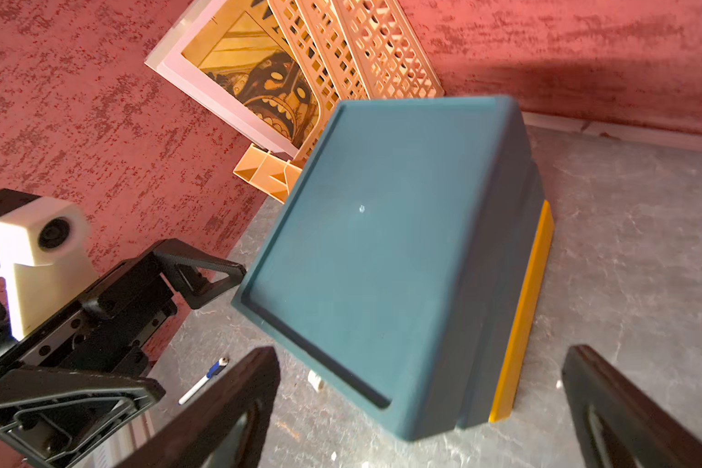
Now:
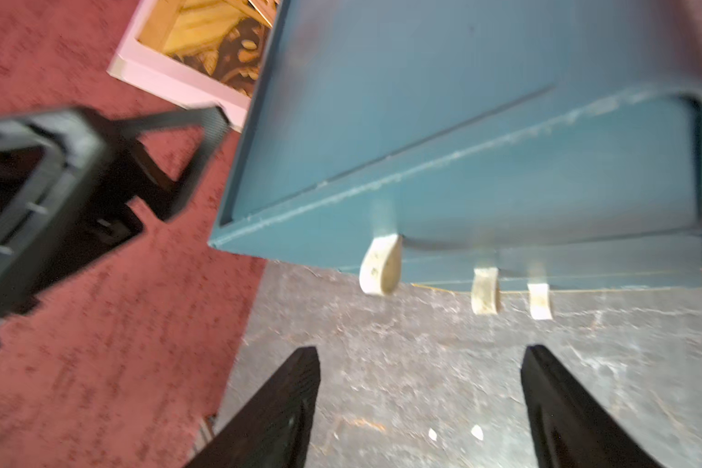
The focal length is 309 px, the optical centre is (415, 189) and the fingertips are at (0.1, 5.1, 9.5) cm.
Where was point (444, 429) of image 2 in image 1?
[343, 456]
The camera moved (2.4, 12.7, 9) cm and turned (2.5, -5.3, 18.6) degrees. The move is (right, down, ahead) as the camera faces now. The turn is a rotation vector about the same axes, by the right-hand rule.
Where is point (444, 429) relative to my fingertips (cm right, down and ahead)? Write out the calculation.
Match in image 1: (343, 456)
Lens distortion: small, but non-square pixels can throw off triangulation
Estimated depth ≈ 27.8 cm
Right of the camera ≈ 2.6 cm
Down from the camera ≈ 20.2 cm
Offset = (right, down, depth) - fingertips = (2.6, 20.2, 27.8) - (0.1, 5.1, 9.5) = (2.5, 15.1, 18.3) cm
If I closed now, would that point be between the fingertips? no
